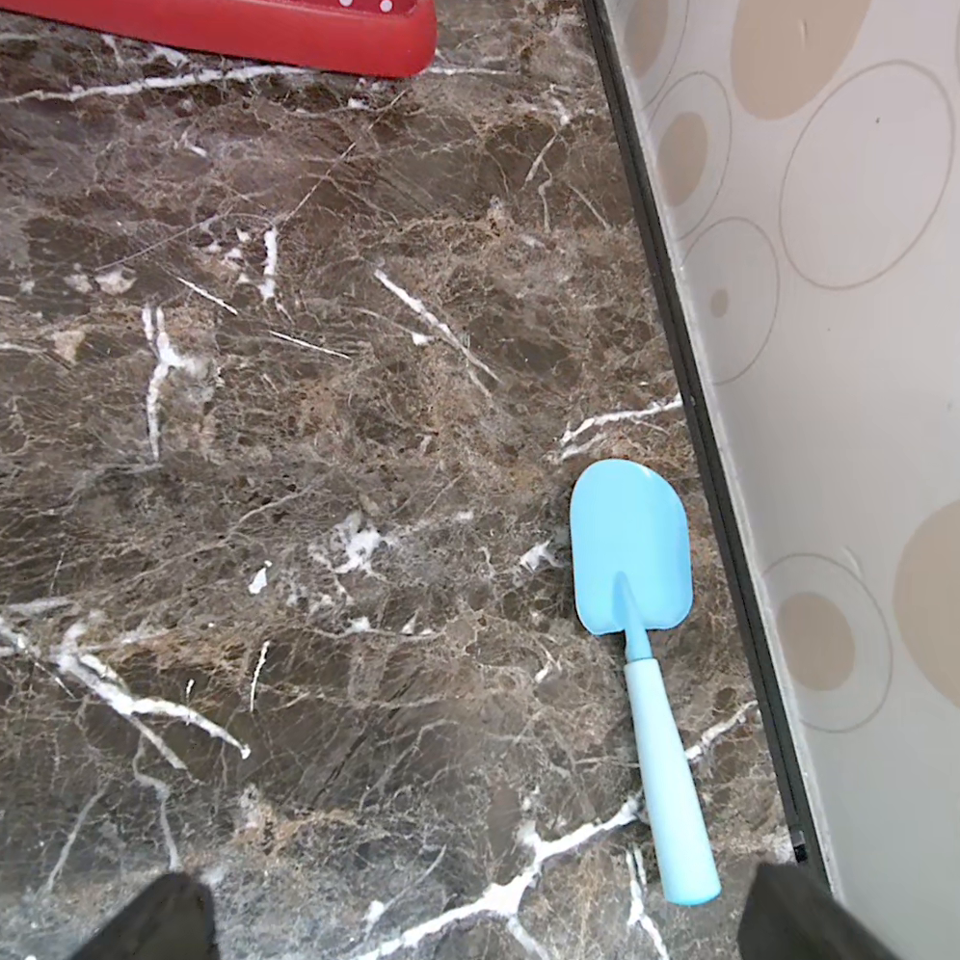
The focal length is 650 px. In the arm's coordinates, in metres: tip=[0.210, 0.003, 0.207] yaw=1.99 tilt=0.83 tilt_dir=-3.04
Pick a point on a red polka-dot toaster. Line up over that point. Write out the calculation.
Red polka-dot toaster: at (338, 14)
Spot straight below the gripper: (334, 805)
Error right in the picture ≈ -0.030 m
Error up in the picture ≈ 0.356 m
Picture right, in the arm's axes = (cos(yaw), sin(yaw)) = (cos(1.99), sin(1.99)) = (-0.407, 0.913)
Picture up, in the arm's axes = (-sin(yaw), cos(yaw)) = (-0.913, -0.407)
Move = error right * picture right + error up * picture up = -0.030 * (-0.407, 0.913) + 0.356 * (-0.913, -0.407) = (-0.313, -0.172) m
Target = tip + move = (0.210, 0.003) + (-0.313, -0.172) = (-0.103, -0.169) m
Distance to move = sqrt((-0.313)^2 + (-0.172)^2) = 0.357 m
Lined up before the move (within 0.02 m)? 0.357 >= 0.02, so no
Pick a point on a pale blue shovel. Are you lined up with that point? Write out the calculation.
Pale blue shovel: at (633, 585)
Spot straight below the gripper: (334, 805)
Error right in the picture ≈ 0.143 m
Error up in the picture ≈ 0.097 m
Picture right, in the arm's axes = (cos(yaw), sin(yaw)) = (cos(1.99), sin(1.99)) = (-0.407, 0.913)
Picture up, in the arm's axes = (-sin(yaw), cos(yaw)) = (-0.913, -0.407)
Move = error right * picture right + error up * picture up = 0.143 * (-0.407, 0.913) + 0.097 * (-0.913, -0.407) = (-0.147, 0.091) m
Target = tip + move = (0.210, 0.003) + (-0.147, 0.091) = (0.063, 0.094) m
Distance to move = sqrt((-0.147)^2 + 0.091^2) = 0.173 m
Lined up (within 0.02 m)? 0.173 >= 0.02, so no
